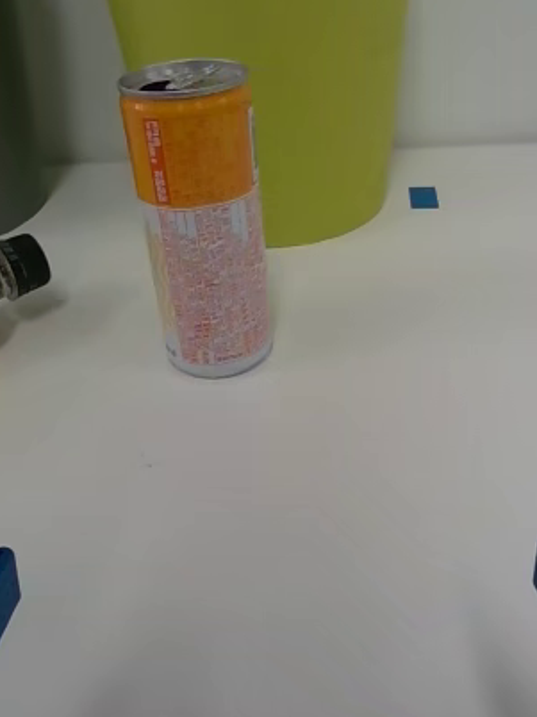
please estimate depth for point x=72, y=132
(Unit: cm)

It's 59.1cm away.

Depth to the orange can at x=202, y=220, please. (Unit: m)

Estimated at 0.283m.

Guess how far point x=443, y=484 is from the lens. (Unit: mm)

Approximately 267mm.

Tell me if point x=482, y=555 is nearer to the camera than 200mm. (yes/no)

no

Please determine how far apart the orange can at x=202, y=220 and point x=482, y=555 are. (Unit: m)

0.165m

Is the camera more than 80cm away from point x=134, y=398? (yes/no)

no

